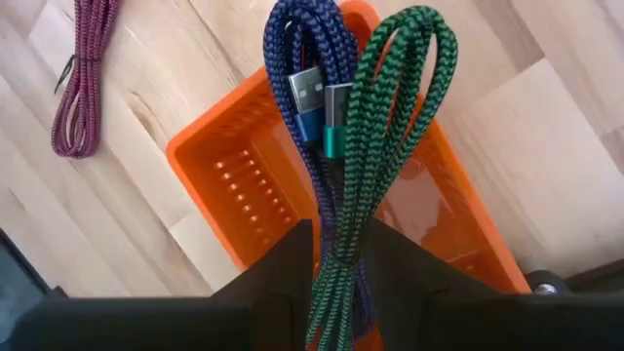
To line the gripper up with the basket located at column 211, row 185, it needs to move 6.0 centimeters to the left.
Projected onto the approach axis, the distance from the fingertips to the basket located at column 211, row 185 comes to 5.3 centimeters.
